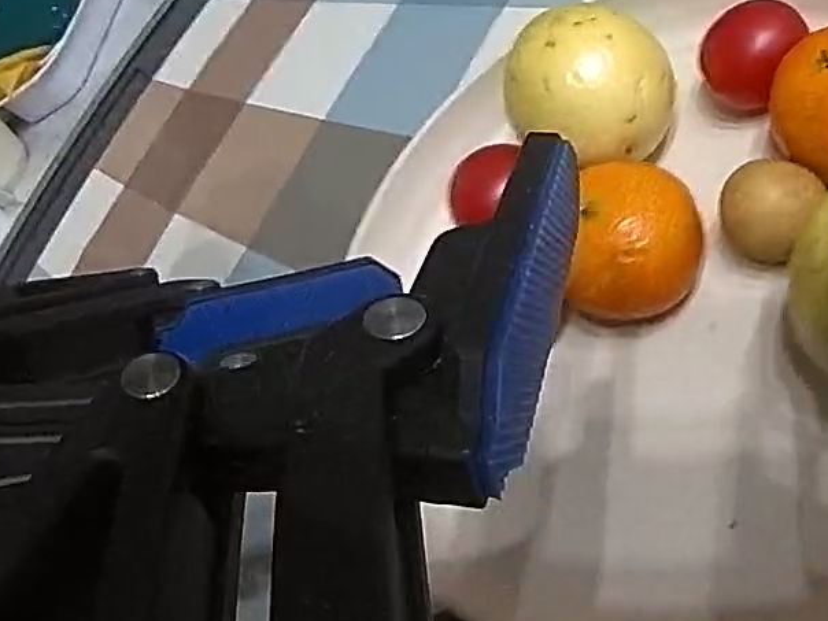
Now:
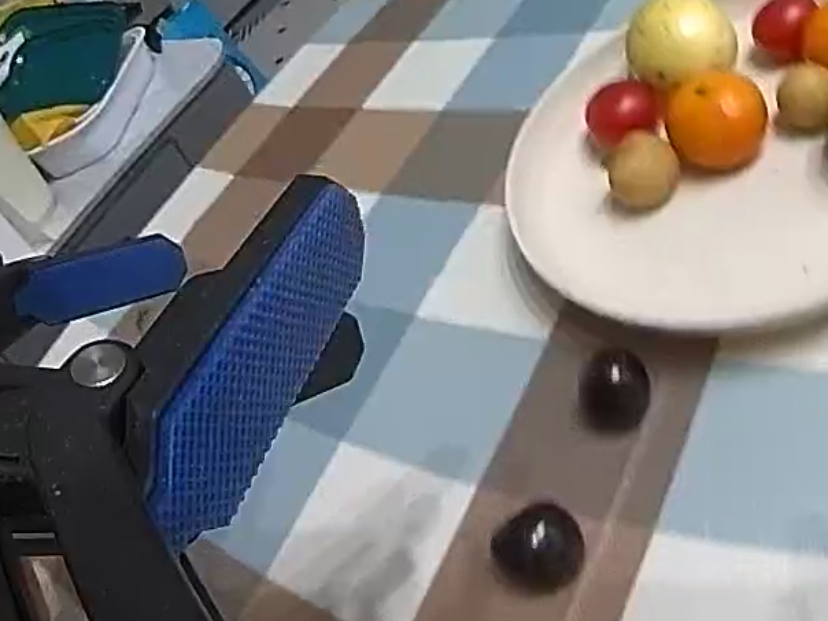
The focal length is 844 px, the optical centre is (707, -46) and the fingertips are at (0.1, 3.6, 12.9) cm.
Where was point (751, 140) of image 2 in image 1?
[673, 281]
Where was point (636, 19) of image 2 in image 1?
[513, 55]
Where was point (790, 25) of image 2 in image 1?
[757, 62]
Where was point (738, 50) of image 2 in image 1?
[675, 95]
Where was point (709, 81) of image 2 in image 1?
[607, 182]
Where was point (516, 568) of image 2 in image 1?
out of view
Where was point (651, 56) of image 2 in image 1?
[537, 114]
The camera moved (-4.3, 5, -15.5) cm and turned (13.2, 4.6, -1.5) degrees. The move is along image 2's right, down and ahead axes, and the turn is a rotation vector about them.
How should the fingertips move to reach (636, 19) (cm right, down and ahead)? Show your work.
Match in image 1: (513, 55)
Lens distortion: small
With the camera's turn undone = (513, 55) rotated by (-13.2, -4.6, 1.5) degrees = (421, 260)
Shift in y = 260 - 19 = 241 px
Pixels from centre = 260 - (-46) = 306 px
Depth = (focal length * move down - pixels from centre * move ahead) / shift = (844 * 5 - 306 * (-15.5)) / 241 = (4220 - (-4743)) / 241 = 8963 / 241 = 37.2 cm
Right of the camera = (x - centre x) * depth / focal length = (636 - 707) * 37.2 / 844 = -3.1 cm
Down from the camera = (y - centre y) * depth / focal length = (19 - (-46)) * 37.2 / 844 = 2.9 cm
From the fingertips = (right, down, depth) - fingertips = (-3.1, 2.9, 37.2) - (0.1, 3.6, 12.9) = (-3.2, -0.7, 24.3) cm
Would closing now pinch that exact spot? no
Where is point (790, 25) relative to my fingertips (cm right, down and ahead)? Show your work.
Match in image 1: (757, 62)
Lens distortion: small
With the camera's turn undone = (757, 62) rotated by (-13.2, -4.6, 1.5) degrees = (684, 270)
Shift in y = 270 - 25 = 245 px
Pixels from centre = 270 - (-46) = 316 px
Depth = (focal length * move down - pixels from centre * move ahead) / shift = (844 * 5 - 316 * (-15.5)) / 245 = (4220 - (-4898)) / 245 = 9118 / 245 = 37.2 cm
Right of the camera = (x - centre x) * depth / focal length = (790 - 707) * 37.2 / 844 = 3.7 cm
Down from the camera = (y - centre y) * depth / focal length = (25 - (-46)) * 37.2 / 844 = 3.1 cm
From the fingertips = (right, down, depth) - fingertips = (3.7, 3.1, 37.2) - (0.1, 3.6, 12.9) = (3.6, -0.5, 24.3) cm
Would closing now pinch that exact spot? no
